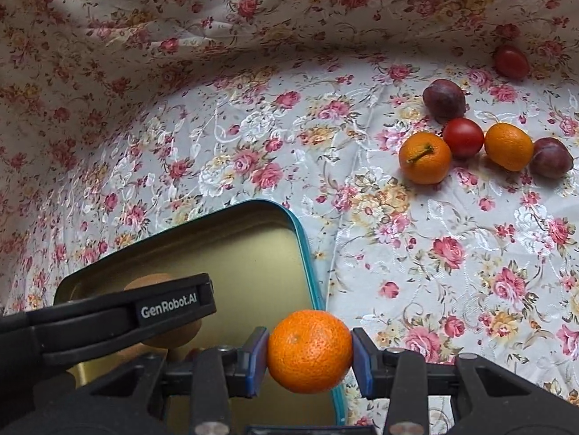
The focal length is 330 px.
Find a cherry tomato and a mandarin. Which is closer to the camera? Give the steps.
Cherry tomato: pixel (463, 137), depth ≈ 24.0 cm
Mandarin: pixel (309, 350), depth ≈ 11.6 cm
Comparison: 11.6 < 24.0
Closer to the camera: mandarin
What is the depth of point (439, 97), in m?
0.250
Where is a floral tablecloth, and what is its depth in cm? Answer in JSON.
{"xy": [503, 283], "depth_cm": 23.1}
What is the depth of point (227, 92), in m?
0.341
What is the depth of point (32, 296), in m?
0.365
